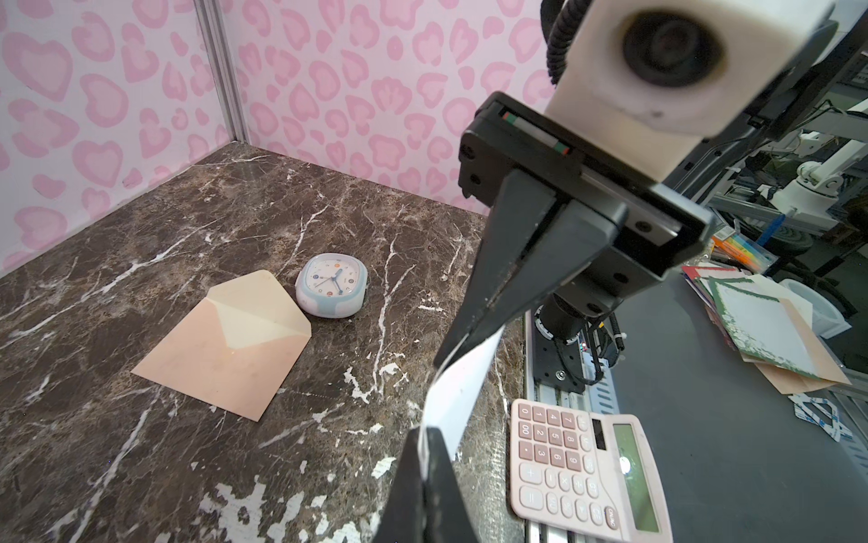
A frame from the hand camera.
Question: What is the remaining forward travel for the fingers to reach the little round-cornered clock?
A) 312 mm
B) 74 mm
C) 152 mm
D) 36 mm
Answer: A

Question: Should the TCP slide left or right to align with the little round-cornered clock?
A) left
B) right
Answer: A

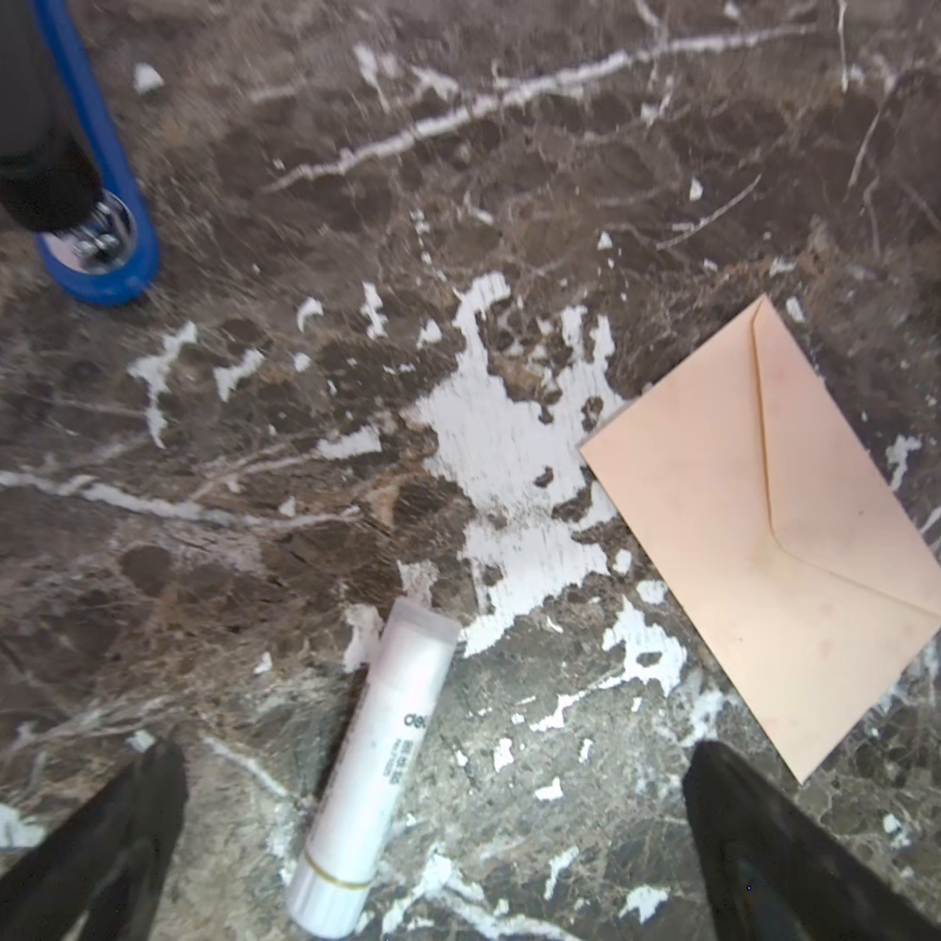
Question: What is the remaining forward travel for the fingers to reach the white glue stick?
A) 50 mm
B) 26 mm
Answer: A

Question: Should the TCP slide left or right to align with the envelope?
A) left
B) right
Answer: B

